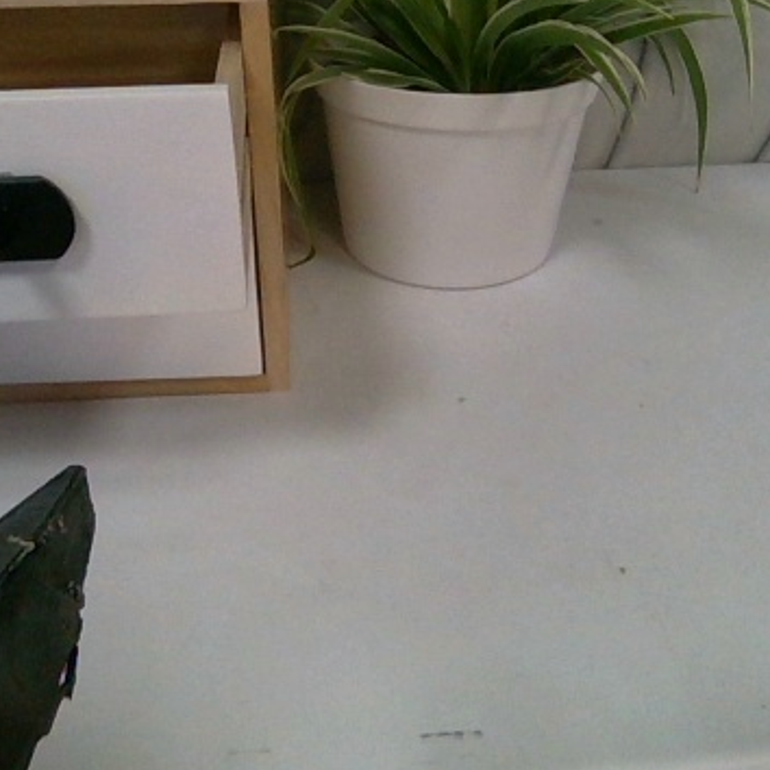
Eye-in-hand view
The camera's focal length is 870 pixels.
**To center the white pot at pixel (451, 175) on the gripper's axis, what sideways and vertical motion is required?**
It's 4.1cm to the right and 11.4cm down.

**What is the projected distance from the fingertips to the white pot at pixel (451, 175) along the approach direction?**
The white pot: 37.2cm.

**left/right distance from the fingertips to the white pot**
Roughly 4.1cm to the right.

